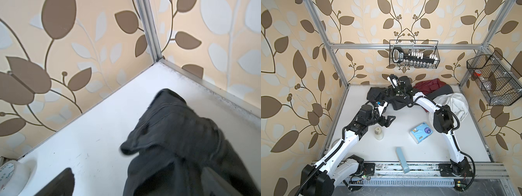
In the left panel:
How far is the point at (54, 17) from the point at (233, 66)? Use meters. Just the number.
0.494
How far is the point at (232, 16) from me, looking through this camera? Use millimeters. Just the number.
247
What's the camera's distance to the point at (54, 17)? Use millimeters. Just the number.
394
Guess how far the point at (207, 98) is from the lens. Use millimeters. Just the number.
345
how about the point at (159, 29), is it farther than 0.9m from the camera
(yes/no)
no
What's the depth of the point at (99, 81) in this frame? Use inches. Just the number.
21.4
